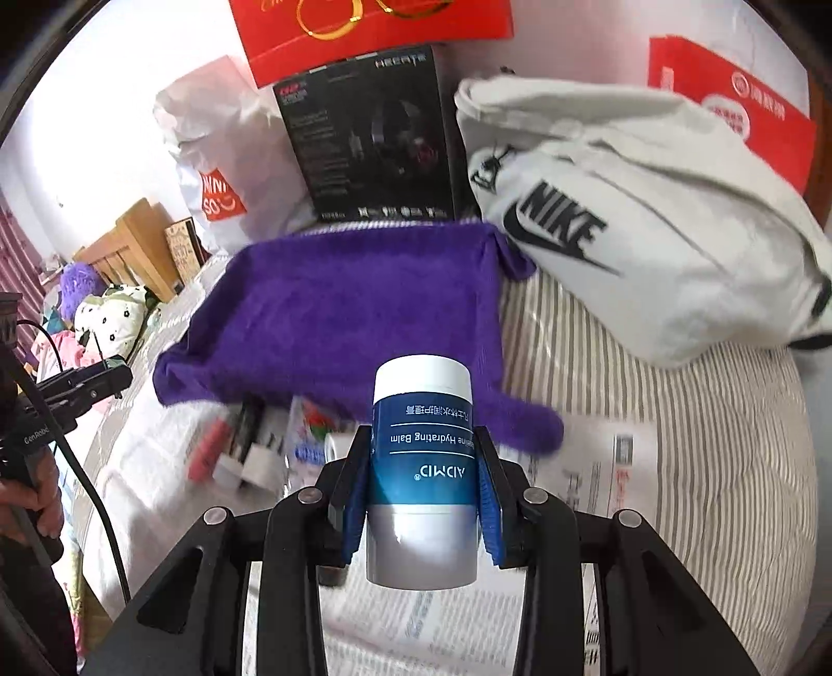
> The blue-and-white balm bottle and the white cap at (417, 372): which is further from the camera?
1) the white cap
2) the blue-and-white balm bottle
1
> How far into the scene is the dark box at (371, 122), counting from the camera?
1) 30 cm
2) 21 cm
1
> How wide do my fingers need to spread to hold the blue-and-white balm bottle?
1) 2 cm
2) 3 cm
2
